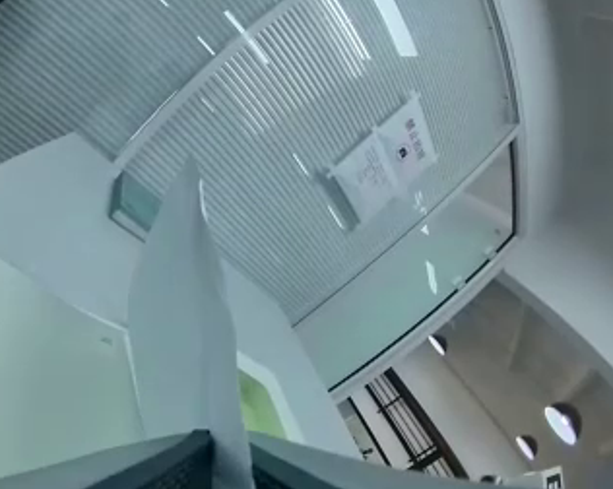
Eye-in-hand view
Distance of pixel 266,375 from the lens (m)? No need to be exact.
0.41 m

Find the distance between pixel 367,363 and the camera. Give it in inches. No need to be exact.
81 in

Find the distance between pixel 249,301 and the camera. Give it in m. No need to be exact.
0.87 m

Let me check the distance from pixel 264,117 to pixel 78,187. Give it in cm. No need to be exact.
64 cm

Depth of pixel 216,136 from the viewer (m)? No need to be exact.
0.87 m

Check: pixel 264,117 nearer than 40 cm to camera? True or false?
false

